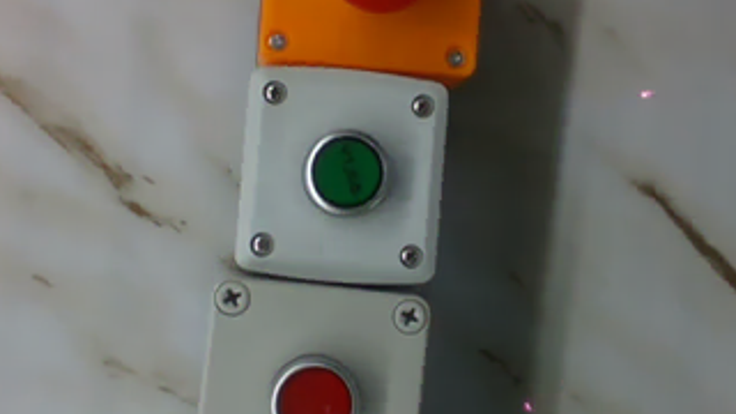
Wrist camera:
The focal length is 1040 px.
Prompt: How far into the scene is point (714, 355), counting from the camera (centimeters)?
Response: 44.6 centimeters.

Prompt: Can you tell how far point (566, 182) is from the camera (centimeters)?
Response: I'd say 44.1 centimeters.

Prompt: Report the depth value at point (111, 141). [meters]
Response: 0.419 meters from the camera.

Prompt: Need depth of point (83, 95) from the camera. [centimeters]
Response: Approximately 41.8 centimeters.

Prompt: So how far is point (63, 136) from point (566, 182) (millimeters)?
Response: Just about 209 millimeters.

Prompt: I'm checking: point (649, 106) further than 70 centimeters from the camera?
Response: no

